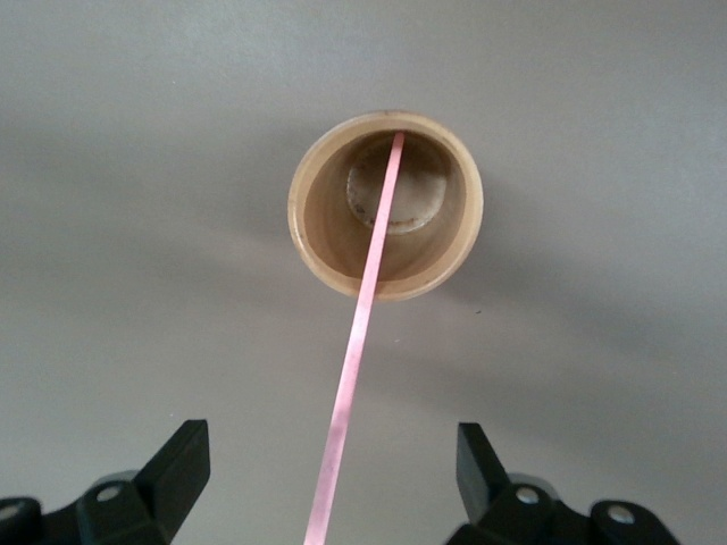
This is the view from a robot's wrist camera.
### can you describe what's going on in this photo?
A tan, wooden-looking cup is seen from above against a plain grey surface, with a long thin pink strip running from its opening down to the bottom edge of the picture. Two black gripper fingers poke in from the lower left and lower right corners.

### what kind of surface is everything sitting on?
a plain, smooth grey surface

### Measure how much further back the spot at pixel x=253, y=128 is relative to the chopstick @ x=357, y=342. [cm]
12.4 centimeters

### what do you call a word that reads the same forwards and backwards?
It's called a palindrome.

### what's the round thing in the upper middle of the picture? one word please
cup

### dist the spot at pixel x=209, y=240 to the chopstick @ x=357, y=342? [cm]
19.7 centimeters

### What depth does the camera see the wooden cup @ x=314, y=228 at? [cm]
21.0 centimeters

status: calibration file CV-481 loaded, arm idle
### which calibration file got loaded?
The calibration file loaded is CV-481.

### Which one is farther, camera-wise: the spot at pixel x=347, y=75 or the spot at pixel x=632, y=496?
The spot at pixel x=632, y=496

